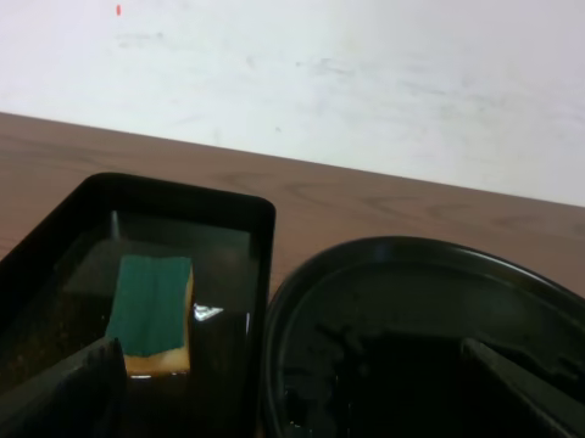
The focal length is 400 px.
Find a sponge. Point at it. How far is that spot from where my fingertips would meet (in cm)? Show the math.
Where the fingertips would meet: pixel (284, 360), depth ~ 9.5 cm
Sponge: pixel (154, 296), depth ~ 28.7 cm
Ahead = object depth - fingertip depth = 28.7 - 9.5 = 19.2 cm
Right of the fingertips ~ -9.6 cm
Down from the fingertips ~ 2.2 cm
Total distance = sqrt(ahead**2 + right**2 + down**2) = sqrt(19.2**2 + (-9.6)**2 + 2.2**2) = 21.6 cm
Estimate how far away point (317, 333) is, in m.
0.32
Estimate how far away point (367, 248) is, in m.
0.42
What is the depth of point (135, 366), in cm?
25.0
